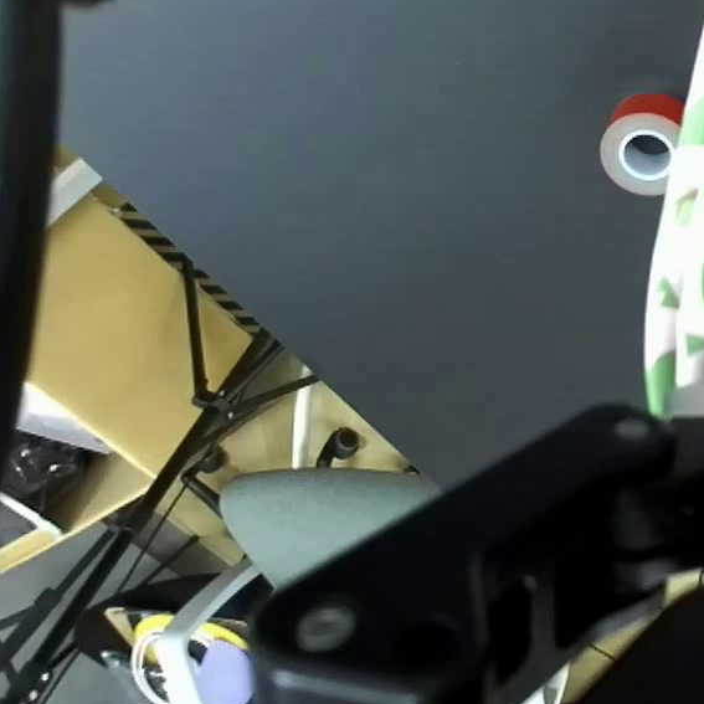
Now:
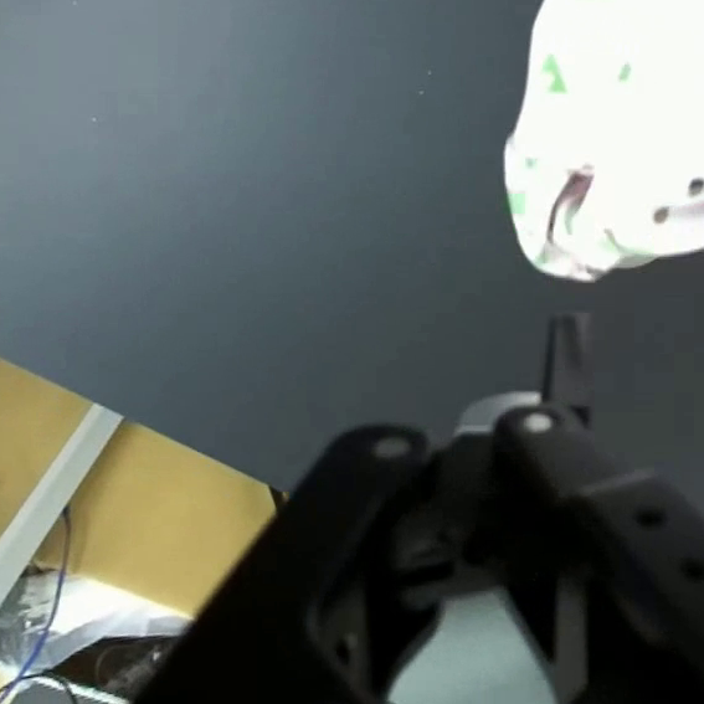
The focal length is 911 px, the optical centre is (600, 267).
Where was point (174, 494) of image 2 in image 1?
[94, 301]
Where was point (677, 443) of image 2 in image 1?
[622, 370]
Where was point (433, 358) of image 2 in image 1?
[433, 228]
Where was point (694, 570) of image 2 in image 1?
on the gripper
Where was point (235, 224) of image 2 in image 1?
[295, 49]
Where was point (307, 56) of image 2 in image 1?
out of view
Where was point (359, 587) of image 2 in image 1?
on the gripper
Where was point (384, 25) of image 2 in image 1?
out of view
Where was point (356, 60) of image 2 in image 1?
out of view
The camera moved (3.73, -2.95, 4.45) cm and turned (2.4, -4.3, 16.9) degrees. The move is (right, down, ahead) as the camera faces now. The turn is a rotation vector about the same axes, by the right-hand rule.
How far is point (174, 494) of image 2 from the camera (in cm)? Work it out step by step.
Same point in image 1: (94, 301)
Lens distortion: small
With the camera's turn undone = (94, 301) rotated by (-2.4, 4.3, -16.9) degrees = (212, 468)
Disparity in x = 212 - 174 = 38 px
Pixels from centre = 212 - 600 = -388 px
Depth = (focal length · move right - pixels from centre · move ahead) / disparity = (911 · 3.73 - (-388) · 4.45) / 38 = (3398.03 - (-1726.6)) / 38 = 5124.63 / 38 = 134.9 cm
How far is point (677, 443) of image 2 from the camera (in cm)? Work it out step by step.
Same point in image 1: (622, 370)
Lens distortion: small
With the camera's turn undone = (622, 370) rotated by (-2.4, 4.3, -16.9) degrees = (725, 388)
Disparity in y = 388 - 443 = -55 px
Pixels from centre = 388 - 267 = 121 px
Depth = (focal length · move down - pixels from centre · move ahead) / disparity = (911 · (-2.95) - 121 · 4.45) / (-55) = (-2687.45 - 538.45) / (-55) = -3225.9 / (-55) = 58.7 cm
